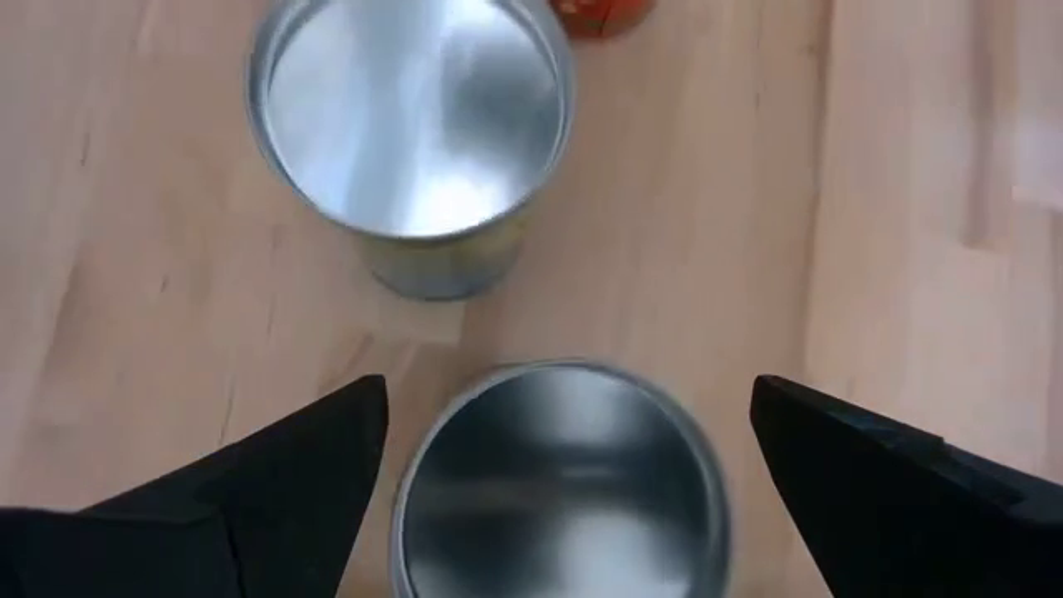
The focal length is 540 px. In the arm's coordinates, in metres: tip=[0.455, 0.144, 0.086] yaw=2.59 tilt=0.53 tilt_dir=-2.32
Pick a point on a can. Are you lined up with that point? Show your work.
Can: at (411, 93)
Going straight down, the gripper lands at: (573, 393)
Error right in the picture ~ -0.036 m
Error up in the picture ~ 0.064 m
Picture right, in the arm's axes = (cos(yaw), sin(yaw)) = (cos(2.59), sin(2.59)) = (-0.852, 0.524)
Picture up, in the arm's axes = (-sin(yaw), cos(yaw)) = (-0.524, -0.852)
Move = error right * picture right + error up * picture up = -0.036 * (-0.852, 0.524) + 0.064 * (-0.524, -0.852) = (-0.003, -0.073) m
Goal = tip + move = (0.455, 0.144) + (-0.003, -0.073) = (0.452, 0.071) m
Length of the move = sqrt((-0.003)**2 + (-0.073)**2) = 0.073 m
Lined up (within 0.02 m)? 0.073 >= 0.02, so no
